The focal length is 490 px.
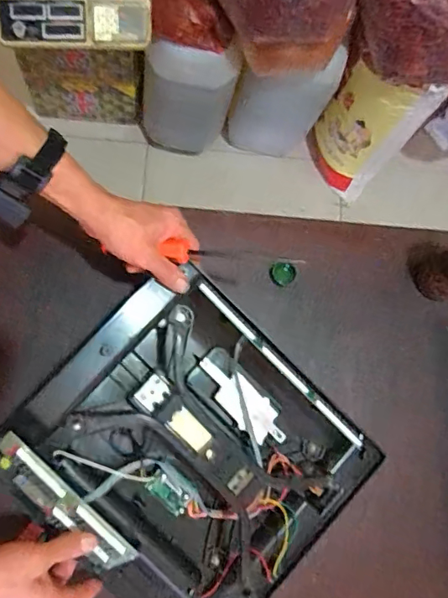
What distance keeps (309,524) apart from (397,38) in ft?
3.102

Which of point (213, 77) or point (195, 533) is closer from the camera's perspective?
point (195, 533)

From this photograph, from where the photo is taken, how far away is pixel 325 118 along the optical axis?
53.50 inches

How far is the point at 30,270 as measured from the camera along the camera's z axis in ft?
2.036

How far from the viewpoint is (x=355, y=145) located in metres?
1.352

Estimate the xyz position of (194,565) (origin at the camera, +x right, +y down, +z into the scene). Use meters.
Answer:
(-0.040, 0.300, 0.561)

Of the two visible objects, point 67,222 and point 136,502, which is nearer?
point 136,502

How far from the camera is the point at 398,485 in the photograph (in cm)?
64.7

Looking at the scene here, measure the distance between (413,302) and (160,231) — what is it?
36.4 cm

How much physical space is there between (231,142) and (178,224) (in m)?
1.035

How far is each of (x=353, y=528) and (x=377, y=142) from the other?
968 millimetres

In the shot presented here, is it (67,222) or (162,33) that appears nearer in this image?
(67,222)

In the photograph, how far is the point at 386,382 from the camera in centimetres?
67.0

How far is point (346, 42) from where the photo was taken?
3.727ft

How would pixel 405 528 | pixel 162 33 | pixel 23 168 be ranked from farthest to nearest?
1. pixel 162 33
2. pixel 405 528
3. pixel 23 168

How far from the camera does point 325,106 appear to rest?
1.303 m

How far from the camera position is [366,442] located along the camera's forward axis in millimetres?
600

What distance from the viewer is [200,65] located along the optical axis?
1.094 metres

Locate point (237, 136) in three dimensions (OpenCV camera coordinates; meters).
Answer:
(0.021, -0.476, 1.454)

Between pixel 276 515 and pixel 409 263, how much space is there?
359 mm

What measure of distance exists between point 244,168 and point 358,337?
3.157 feet

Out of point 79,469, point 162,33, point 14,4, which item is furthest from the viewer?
point 162,33

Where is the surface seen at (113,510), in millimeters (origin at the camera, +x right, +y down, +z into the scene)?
(-123, 226, 519)
